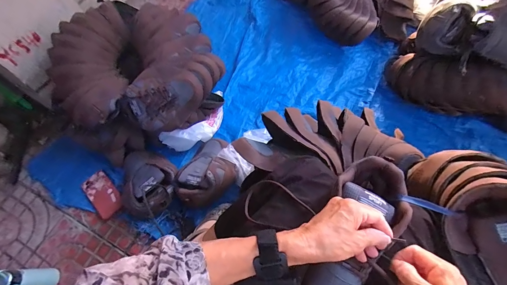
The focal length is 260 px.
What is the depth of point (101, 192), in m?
0.834
